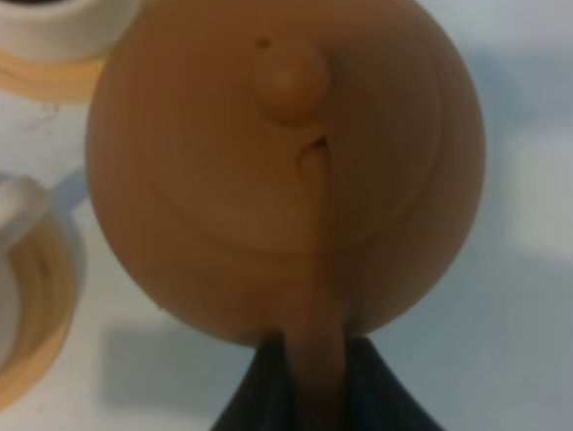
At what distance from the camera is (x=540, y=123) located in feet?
0.78

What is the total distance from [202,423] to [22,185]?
9.1 centimetres

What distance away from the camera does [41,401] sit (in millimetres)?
178

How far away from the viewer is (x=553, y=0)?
246 mm

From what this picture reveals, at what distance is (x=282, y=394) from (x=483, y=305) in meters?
0.14

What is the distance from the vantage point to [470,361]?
21.4 cm

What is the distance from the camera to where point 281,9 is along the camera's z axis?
0.484 ft

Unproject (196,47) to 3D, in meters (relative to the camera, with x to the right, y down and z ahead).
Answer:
(-0.022, -0.041, 0.145)

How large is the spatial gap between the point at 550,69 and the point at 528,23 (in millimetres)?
21

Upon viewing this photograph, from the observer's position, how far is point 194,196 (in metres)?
0.14

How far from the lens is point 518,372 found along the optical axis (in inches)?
8.61

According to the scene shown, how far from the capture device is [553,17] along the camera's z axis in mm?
245

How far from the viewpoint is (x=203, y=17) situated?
148mm

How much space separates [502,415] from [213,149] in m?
0.15

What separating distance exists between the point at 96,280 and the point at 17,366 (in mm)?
33

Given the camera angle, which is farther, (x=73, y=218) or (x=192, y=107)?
(x=73, y=218)

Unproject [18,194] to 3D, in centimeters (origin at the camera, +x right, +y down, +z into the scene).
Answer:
(-7.7, -0.6, 17.0)

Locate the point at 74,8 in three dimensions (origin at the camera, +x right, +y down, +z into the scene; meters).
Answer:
(-0.058, -0.056, 0.163)

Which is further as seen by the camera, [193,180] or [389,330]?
[389,330]

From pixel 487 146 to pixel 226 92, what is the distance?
126 millimetres
